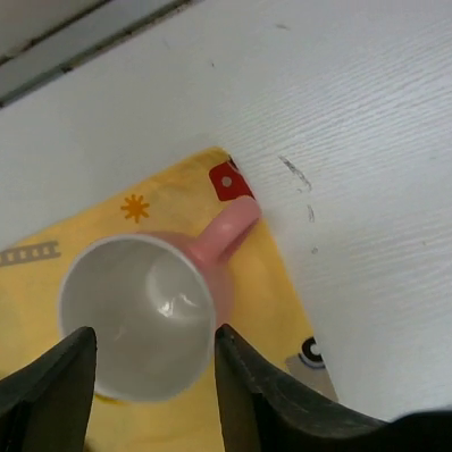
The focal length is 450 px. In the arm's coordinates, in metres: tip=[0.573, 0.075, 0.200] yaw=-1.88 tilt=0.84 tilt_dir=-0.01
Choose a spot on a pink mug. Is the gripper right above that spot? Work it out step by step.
Pink mug: pixel (153, 292)
Going straight down, the gripper lands at: (220, 296)
Offset right in the picture ≈ -0.053 m
Offset up in the picture ≈ -0.004 m
Picture right, in the arm's axes = (cos(yaw), sin(yaw)) = (cos(-1.88), sin(-1.88)) = (-0.304, -0.953)
Picture up, in the arm's axes = (-sin(yaw), cos(yaw)) = (0.953, -0.304)
Move = offset right × picture right + offset up × picture up = -0.053 × (-0.304, -0.953) + (-0.004) × (0.953, -0.304) = (0.012, 0.052) m
Target = tip + move = (0.573, 0.075) + (0.012, 0.052) = (0.585, 0.127) m
Distance to move = √(0.012² + 0.052²) = 0.053 m
Lined up (within 0.02 m)? 0.053 ≥ 0.02, so no
